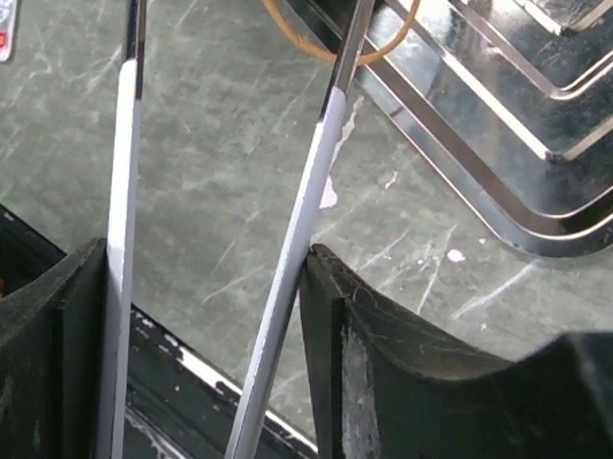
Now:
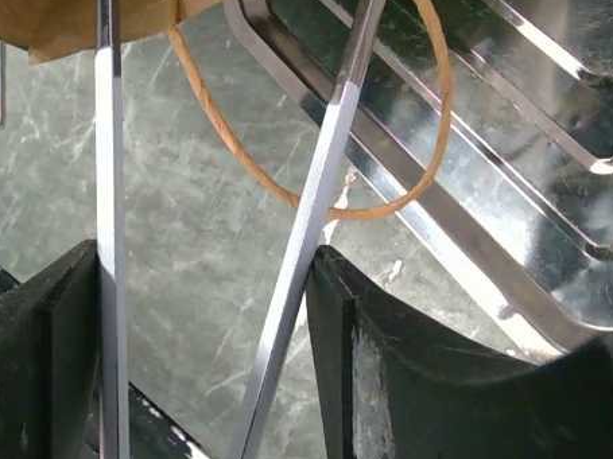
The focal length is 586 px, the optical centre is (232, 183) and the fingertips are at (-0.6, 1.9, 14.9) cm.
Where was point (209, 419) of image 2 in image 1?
[204, 324]
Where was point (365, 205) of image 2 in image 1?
[370, 128]
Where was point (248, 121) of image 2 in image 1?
[269, 59]
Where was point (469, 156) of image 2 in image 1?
[459, 87]
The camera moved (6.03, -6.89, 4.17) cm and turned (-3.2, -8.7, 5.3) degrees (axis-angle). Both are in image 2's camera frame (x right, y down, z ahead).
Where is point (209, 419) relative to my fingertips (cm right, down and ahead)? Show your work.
In image 1: (204, 324)
Lens distortion: small
With the camera's turn undone = (204, 324) rotated by (3.2, 8.7, -5.3) degrees = (305, 288)
Parallax in y = 288 - 419 = -131 px
Pixels from centre = 288 - 183 = 105 px
Depth = (focal length × move down - pixels from centre × move ahead) / parallax = (586 × (-6.89) - 105 × 4.17) / (-131) = (-4037.54 - 437.85) / (-131) = -4475.39 / (-131) = 34.2 cm
Right of the camera = (x - centre x) × depth / focal length = (209 - 232) × 34.2 / 586 = -1.3 cm
Down from the camera = (y - centre y) × depth / focal length = (419 - 183) × 34.2 / 586 = 13.8 cm
Offset = (right, down, depth) - fingertips = (-1.3, 13.8, 34.2) - (-0.6, 1.9, 14.9) = (-0.7, 11.9, 19.3) cm
Between the fingers? no
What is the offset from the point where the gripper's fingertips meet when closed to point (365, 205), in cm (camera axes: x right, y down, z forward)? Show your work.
In image 1: (370, 128)
Lens distortion: small
With the camera's turn undone = (370, 128) rotated by (3.2, 8.7, -5.3) degrees = (462, 74)
Parallax in y = 74 - 205 = -131 px
Pixels from centre = 74 - 183 = -109 px
Depth = (focal length × move down - pixels from centre × move ahead) / parallax = (586 × (-6.89) - (-109) × 4.17) / (-131) = (-4037.54 - (-454.53)) / (-131) = -3583.01 / (-131) = 27.4 cm
Right of the camera = (x - centre x) × depth / focal length = (365 - 232) × 27.4 / 586 = 6.2 cm
Down from the camera = (y - centre y) × depth / focal length = (205 - 183) × 27.4 / 586 = 1.0 cm
Offset = (right, down, depth) - fingertips = (6.2, 1.0, 27.4) - (-0.6, 1.9, 14.9) = (6.8, -0.9, 12.5) cm
Between the fingers? no
